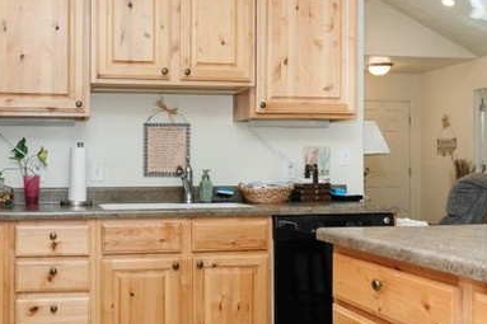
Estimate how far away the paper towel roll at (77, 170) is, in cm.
313.7
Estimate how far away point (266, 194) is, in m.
3.252
